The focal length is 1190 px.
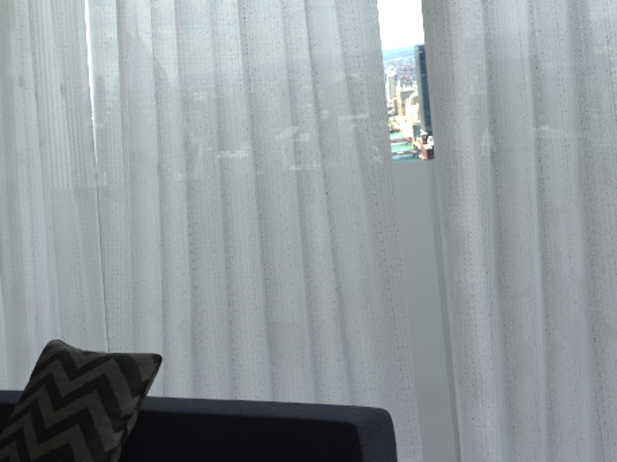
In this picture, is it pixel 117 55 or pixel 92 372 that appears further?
pixel 117 55

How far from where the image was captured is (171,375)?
3853 millimetres

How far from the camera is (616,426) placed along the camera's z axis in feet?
10.1

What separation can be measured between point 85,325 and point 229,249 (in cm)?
68

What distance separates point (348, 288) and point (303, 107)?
0.55 m

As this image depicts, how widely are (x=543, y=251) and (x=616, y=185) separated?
25cm

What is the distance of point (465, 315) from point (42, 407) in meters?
1.13

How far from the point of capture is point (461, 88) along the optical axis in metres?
3.21

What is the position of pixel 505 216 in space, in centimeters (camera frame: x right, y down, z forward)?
(51, -4, 313)

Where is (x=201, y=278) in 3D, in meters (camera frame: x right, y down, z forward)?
(-0.34, 0.15, 3.75)

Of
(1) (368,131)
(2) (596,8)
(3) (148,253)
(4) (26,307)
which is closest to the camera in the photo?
(2) (596,8)

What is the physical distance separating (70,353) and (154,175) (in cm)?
87

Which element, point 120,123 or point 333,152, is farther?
point 120,123

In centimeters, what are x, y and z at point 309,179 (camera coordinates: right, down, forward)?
(0, -15, 354)

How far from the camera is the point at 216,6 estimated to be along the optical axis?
365 cm

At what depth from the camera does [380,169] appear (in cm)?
341

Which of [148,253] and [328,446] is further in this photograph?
[148,253]

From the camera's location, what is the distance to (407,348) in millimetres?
3410

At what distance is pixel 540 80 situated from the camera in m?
3.08

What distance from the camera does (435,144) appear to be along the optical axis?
11.2 feet

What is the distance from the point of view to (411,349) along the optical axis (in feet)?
11.6

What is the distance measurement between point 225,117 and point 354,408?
1149mm

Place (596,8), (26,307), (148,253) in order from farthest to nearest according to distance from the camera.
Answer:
(26,307)
(148,253)
(596,8)
